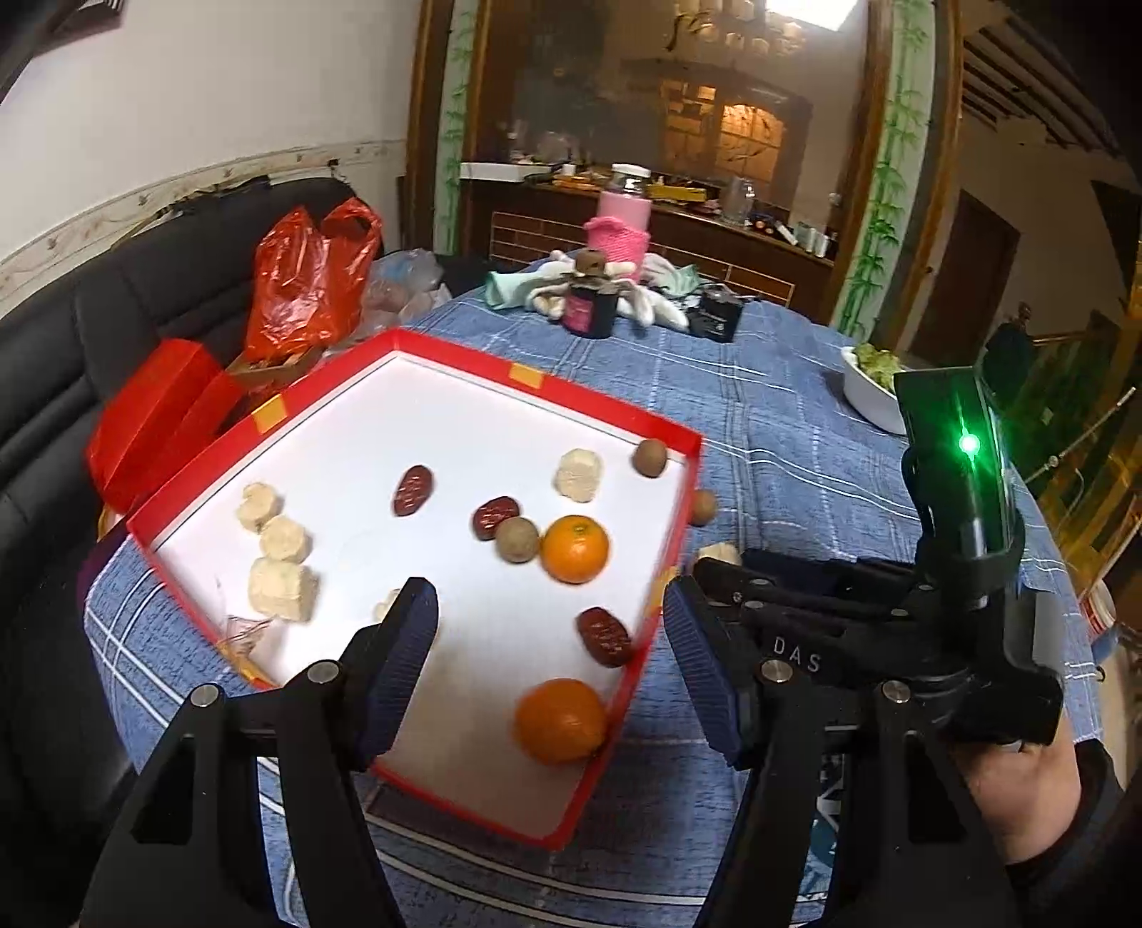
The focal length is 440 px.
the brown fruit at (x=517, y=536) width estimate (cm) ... 2.1
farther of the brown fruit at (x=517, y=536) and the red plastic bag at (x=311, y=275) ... red plastic bag
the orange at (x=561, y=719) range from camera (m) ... 0.133
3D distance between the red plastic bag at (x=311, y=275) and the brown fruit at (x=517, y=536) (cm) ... 78.6
